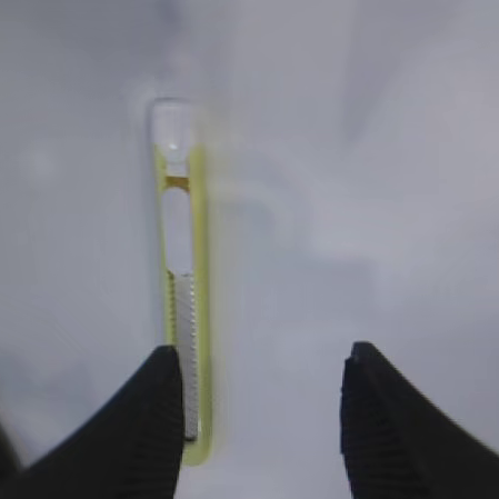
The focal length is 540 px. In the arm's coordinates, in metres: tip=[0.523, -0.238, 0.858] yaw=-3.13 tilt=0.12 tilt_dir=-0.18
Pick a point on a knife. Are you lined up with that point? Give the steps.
Knife: pixel (183, 278)
Spot straight below the gripper: (277, 248)
Gap right in the picture ≈ -0.030 m
Gap up in the picture ≈ -0.008 m
Picture right, in the arm's axes = (cos(yaw), sin(yaw)) = (cos(-3.13), sin(-3.13)) = (-1.000, -0.012)
Picture up, in the arm's axes = (-sin(yaw), cos(yaw)) = (0.012, -1.000)
Move = gap right * picture right + gap up * picture up = -0.030 * (-1.000, -0.012) + (-0.008) * (0.012, -1.000) = (0.030, 0.008) m
Goal = tip + move = (0.523, -0.238) + (0.030, 0.008) = (0.553, -0.230) m
Distance to move = sqrt(0.030^2 + 0.008^2) = 0.031 m
Lined up (within 0.02 m)? 0.031 >= 0.02, so no
